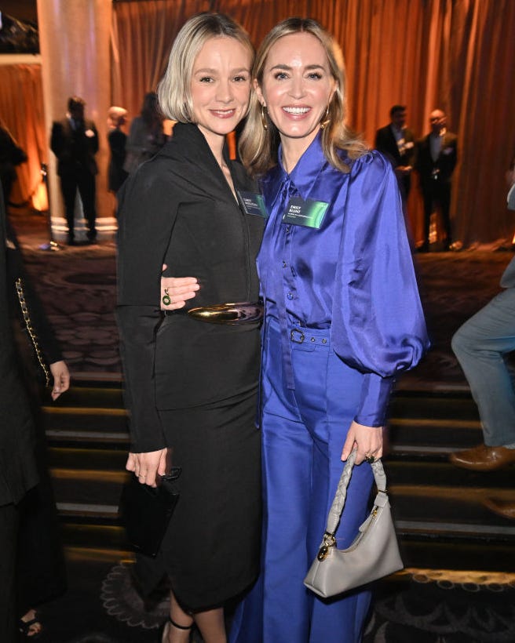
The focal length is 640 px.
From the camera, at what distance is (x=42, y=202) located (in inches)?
486

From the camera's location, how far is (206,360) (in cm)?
167

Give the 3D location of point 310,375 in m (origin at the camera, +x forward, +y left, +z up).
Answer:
(1.65, -0.14, -0.14)

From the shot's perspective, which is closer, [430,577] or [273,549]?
[273,549]

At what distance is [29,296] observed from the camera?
192 centimetres

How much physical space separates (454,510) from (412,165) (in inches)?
243

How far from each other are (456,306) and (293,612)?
455 centimetres

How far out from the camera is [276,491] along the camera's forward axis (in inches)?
71.4

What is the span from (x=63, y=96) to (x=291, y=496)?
8.15 metres

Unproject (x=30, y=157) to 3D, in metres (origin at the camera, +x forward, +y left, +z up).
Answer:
(12.44, 4.44, 3.21)

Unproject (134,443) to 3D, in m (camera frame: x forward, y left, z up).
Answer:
(1.63, 0.31, -0.31)

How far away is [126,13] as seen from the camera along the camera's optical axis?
9258mm

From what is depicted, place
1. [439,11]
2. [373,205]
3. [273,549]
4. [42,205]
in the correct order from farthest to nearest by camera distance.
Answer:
[42,205] > [439,11] > [273,549] > [373,205]

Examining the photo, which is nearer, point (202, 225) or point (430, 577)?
point (202, 225)

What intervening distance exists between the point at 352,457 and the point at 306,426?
0.57ft

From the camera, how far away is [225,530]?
1.78 m

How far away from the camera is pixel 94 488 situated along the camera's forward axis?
307 centimetres

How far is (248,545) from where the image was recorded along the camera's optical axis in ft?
5.98

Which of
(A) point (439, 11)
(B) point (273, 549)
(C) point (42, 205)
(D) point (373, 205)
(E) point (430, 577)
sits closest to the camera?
(D) point (373, 205)

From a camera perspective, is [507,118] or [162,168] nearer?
[162,168]

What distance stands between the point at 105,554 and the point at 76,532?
0.21m

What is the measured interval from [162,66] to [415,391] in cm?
734

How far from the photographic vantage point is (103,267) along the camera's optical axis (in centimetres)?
757
